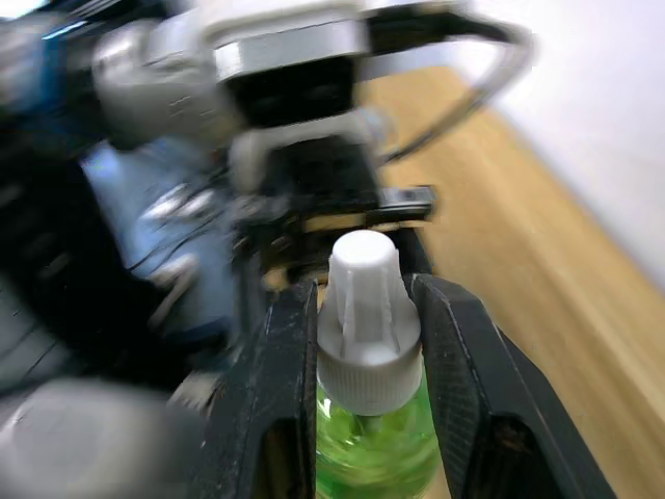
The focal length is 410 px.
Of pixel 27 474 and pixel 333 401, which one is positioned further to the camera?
pixel 27 474

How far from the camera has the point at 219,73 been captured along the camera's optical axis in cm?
11.5

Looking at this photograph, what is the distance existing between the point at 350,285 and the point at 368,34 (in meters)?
0.07

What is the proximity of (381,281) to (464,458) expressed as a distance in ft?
0.12

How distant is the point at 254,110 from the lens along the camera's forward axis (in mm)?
131

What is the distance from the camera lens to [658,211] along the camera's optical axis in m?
0.28

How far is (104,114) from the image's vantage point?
0.692ft

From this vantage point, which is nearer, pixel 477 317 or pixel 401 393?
pixel 477 317

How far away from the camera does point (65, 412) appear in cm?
28.6

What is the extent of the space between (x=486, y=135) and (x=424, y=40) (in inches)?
12.96

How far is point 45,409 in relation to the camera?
28.1 cm

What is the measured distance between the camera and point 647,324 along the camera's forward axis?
26.3 cm

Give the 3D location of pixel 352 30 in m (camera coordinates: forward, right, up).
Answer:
(0.107, 0.005, 0.059)

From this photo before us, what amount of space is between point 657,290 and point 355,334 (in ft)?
0.96

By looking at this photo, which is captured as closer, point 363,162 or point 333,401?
point 333,401

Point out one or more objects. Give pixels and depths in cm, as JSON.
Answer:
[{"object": "white cap", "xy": [366, 312], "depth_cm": 8.6}]

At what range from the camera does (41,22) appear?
212mm

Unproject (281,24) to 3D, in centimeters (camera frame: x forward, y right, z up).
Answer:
(10.8, -1.4, 6.2)
